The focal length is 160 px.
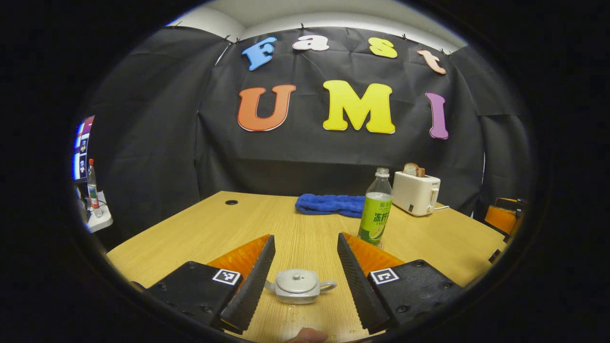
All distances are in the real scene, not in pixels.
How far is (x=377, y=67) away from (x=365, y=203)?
81.7 centimetres

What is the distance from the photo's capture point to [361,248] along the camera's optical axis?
107 mm

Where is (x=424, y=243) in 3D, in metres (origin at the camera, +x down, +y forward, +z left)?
(0.208, 0.260, -0.307)

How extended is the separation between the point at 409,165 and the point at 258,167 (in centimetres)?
65.9

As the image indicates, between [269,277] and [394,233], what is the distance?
34.2 centimetres

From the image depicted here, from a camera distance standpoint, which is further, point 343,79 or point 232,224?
point 343,79

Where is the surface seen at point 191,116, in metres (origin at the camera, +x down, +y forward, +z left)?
(-0.358, 0.633, 0.631)

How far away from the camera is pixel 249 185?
709 millimetres

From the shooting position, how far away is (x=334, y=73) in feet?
2.036

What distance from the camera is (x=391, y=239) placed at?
1.026ft

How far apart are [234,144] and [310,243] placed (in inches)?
24.23

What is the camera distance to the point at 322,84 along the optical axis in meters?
0.636

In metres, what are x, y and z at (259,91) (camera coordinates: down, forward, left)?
(-0.484, 0.688, 0.242)

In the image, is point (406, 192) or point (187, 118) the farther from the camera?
point (187, 118)

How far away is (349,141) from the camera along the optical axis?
0.631m

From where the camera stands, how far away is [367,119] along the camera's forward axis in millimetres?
610

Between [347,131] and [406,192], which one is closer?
[406,192]

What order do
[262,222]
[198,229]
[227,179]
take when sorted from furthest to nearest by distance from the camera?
[227,179], [262,222], [198,229]

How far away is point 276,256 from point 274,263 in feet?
0.073

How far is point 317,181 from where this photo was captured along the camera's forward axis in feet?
2.168

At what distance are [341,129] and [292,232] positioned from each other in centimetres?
50.6

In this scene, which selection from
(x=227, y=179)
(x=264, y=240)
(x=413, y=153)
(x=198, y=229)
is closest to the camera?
(x=264, y=240)

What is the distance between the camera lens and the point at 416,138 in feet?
1.843
